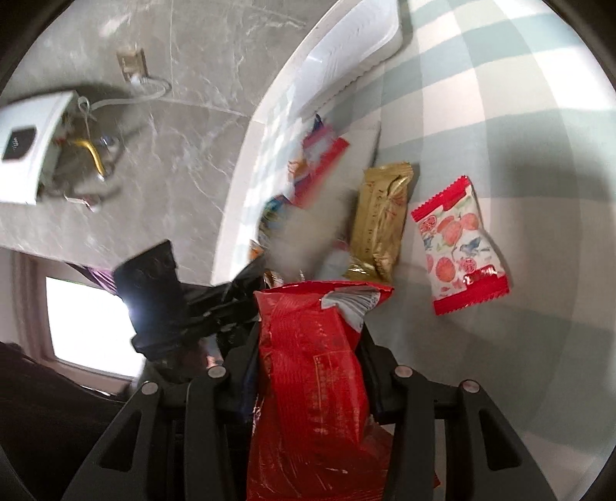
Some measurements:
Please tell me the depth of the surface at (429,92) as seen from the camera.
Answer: 131 mm.
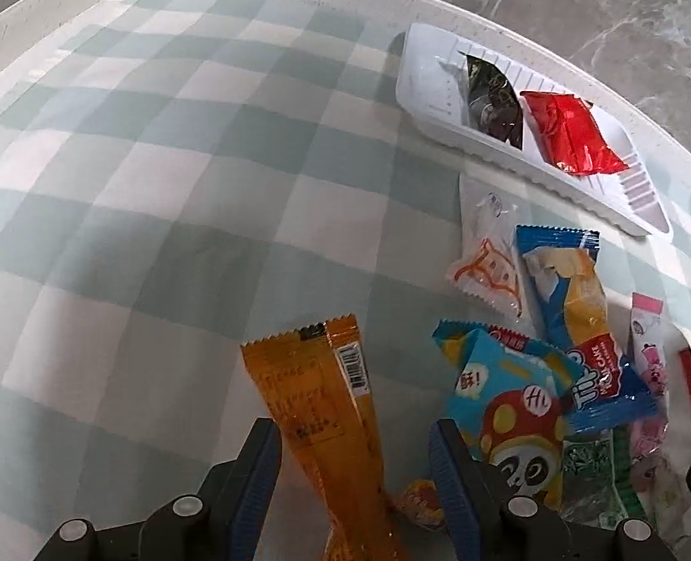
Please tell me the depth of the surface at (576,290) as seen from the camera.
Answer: 214 mm.
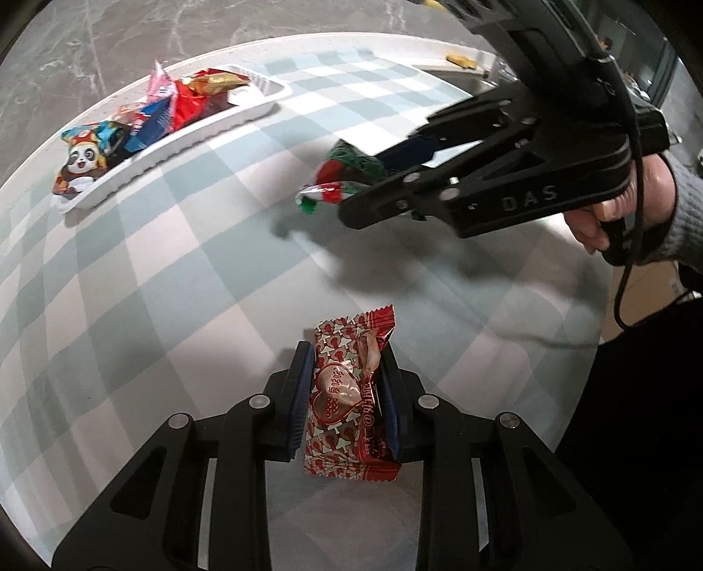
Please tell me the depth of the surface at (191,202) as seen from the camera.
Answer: 181 mm.
